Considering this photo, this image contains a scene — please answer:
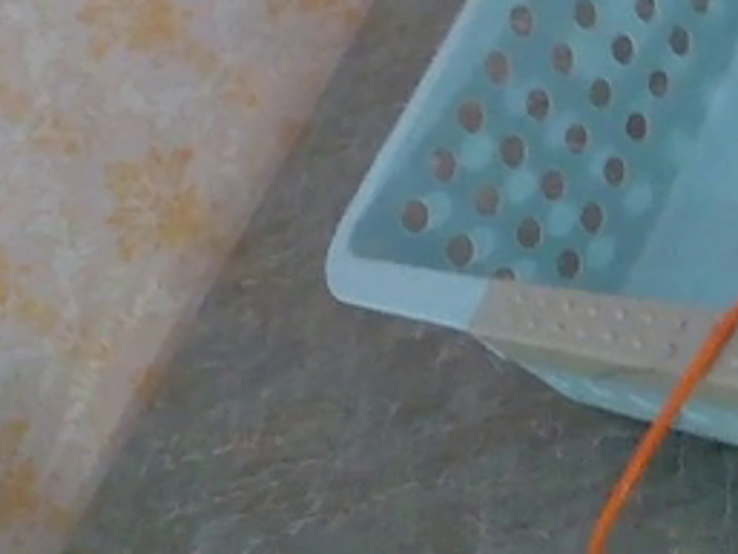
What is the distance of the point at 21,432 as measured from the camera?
0.50 metres

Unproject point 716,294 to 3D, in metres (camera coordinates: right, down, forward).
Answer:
(0.087, 0.004, 0.279)

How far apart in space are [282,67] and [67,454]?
211 mm

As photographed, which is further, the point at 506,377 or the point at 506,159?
the point at 506,377

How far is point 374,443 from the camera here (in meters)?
0.36

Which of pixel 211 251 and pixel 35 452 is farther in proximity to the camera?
pixel 211 251

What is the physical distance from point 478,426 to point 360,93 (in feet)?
0.74

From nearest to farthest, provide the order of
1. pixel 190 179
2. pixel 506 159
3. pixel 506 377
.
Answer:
1. pixel 506 159
2. pixel 506 377
3. pixel 190 179

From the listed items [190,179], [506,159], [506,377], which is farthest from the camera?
[190,179]

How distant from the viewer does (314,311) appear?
0.43 m

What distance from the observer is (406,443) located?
1.135ft

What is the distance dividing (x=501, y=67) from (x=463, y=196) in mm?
36

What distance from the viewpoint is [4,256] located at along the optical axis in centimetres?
49.4

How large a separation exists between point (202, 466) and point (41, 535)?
0.12 metres

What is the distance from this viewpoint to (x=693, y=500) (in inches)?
10.08

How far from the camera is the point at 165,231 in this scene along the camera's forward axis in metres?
0.53

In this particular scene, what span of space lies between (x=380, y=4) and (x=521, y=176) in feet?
0.93

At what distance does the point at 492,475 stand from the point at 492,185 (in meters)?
0.08

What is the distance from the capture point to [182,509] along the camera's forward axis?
42.4cm

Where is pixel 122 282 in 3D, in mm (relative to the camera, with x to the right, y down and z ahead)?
(-113, 2, 523)

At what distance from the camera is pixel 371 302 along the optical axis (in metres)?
0.24

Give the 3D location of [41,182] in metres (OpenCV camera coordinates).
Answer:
(-0.144, -0.042, 0.500)
